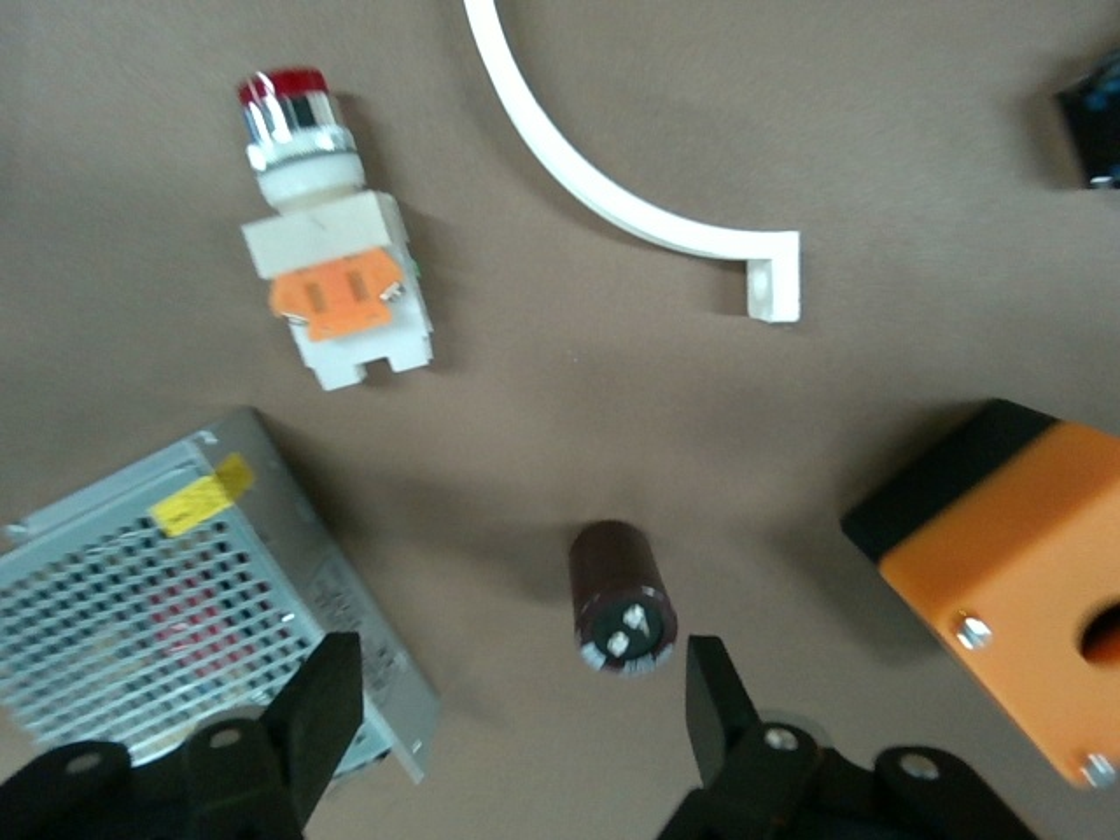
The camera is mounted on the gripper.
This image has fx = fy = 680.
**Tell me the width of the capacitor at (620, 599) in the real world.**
about 0.03m

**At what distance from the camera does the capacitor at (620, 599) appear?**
about 0.19m

